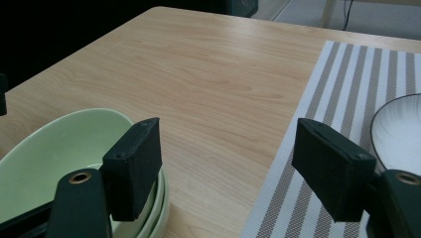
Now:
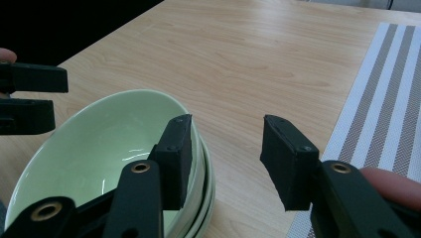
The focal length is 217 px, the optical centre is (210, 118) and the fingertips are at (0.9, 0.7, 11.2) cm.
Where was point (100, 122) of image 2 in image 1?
[59, 139]
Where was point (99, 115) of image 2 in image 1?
[58, 133]
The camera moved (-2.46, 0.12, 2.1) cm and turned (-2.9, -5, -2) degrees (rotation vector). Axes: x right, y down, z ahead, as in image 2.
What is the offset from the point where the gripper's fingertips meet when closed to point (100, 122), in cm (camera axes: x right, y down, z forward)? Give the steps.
In image 1: (59, 139)
Lens distortion: small, but the shift is too small to rely on once the turn is undone
Depth ≈ 17.2 cm
Right of the camera = (x - centre x) × depth / focal length = (100 - 210) × 17.2 / 217 = -8.7 cm
Down from the camera = (y - centre y) × depth / focal length = (122 - 118) × 17.2 / 217 = 0.3 cm
From the fingertips = (right, down, depth) - fingertips = (-8.7, 0.3, 17.2) - (0.9, 0.7, 11.2) = (-9.6, -0.4, 6.0) cm
Between the fingers? no
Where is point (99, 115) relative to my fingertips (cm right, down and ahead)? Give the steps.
In image 1: (58, 133)
Lens distortion: small, but the shift is too small to rely on once the turn is undone
Depth ≈ 16.9 cm
Right of the camera = (x - centre x) × depth / focal length = (99 - 210) × 16.9 / 217 = -8.6 cm
Down from the camera = (y - centre y) × depth / focal length = (115 - 118) × 16.9 / 217 = -0.2 cm
From the fingertips = (right, down, depth) - fingertips = (-8.6, -0.2, 16.9) - (0.9, 0.7, 11.2) = (-9.5, -0.9, 5.7) cm
Between the fingers? no
